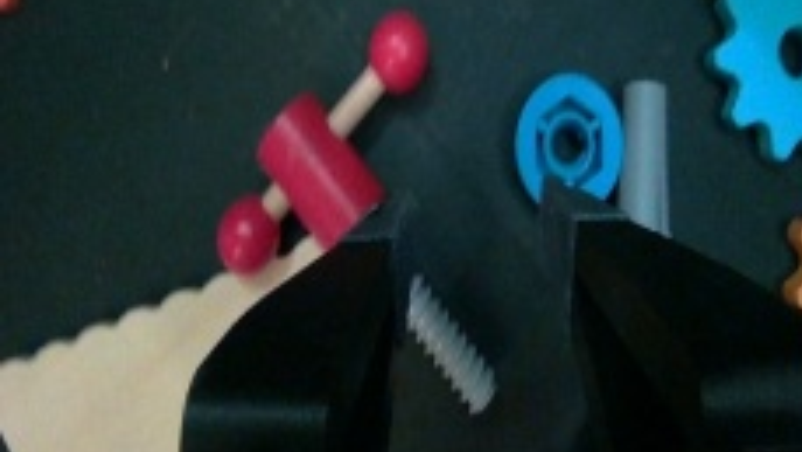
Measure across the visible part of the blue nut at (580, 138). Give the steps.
Actual span ≈ 3.4 cm
Endpoints: (516, 138), (621, 138)
Span in pixels = 621 - 516 = 105 px
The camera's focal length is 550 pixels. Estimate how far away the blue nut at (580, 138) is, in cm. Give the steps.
Depth = focal length · actual span / span in pixels = 550 · 3.4 / 105 = 17.8 cm
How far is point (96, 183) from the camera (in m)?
0.20
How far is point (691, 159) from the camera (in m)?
0.19
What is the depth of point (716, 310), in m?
0.08
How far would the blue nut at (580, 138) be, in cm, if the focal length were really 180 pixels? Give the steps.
Depth = focal length · actual span / span in pixels = 180 · 3.4 / 105 = 5.8 cm
